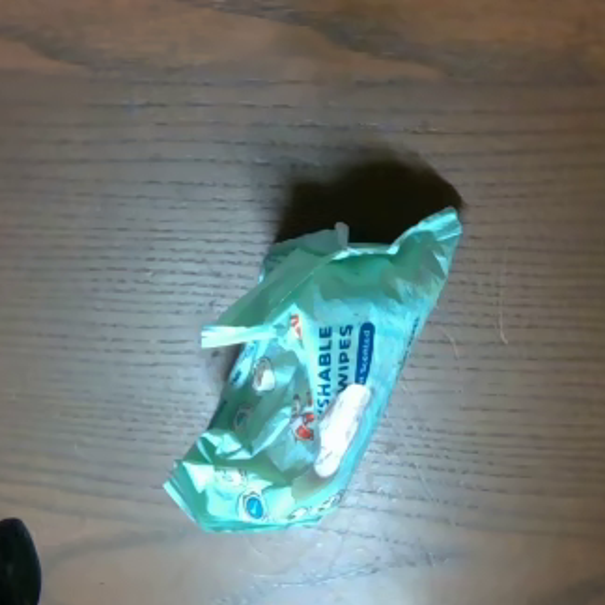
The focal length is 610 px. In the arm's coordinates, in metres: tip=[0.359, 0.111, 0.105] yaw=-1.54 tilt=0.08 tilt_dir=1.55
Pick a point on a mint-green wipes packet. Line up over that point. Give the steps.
Mint-green wipes packet: at (312, 381)
Spot straight below the gripper: (346, 355)
Error right in the image ≈ -0.009 m
Error up in the image ≈ -0.007 m
Image right, in the arm's axes = (cos(yaw), sin(yaw)) = (cos(-1.54), sin(-1.54)) = (0.031, -1.000)
Image up, in the arm's axes = (-sin(yaw), cos(yaw)) = (1.000, 0.031)
Move = error right × image right + error up × image up = -0.009 × (0.031, -1.000) + (-0.007) × (1.000, 0.031) = (-0.007, 0.009) m
Goal = tip + move = (0.359, 0.111) + (-0.007, 0.009) = (0.352, 0.120) m
Distance to move = √((-0.007)² + 0.009²) = 0.011 m
Already lined up (within 0.02 m)? 0.011 < 0.02, so yes
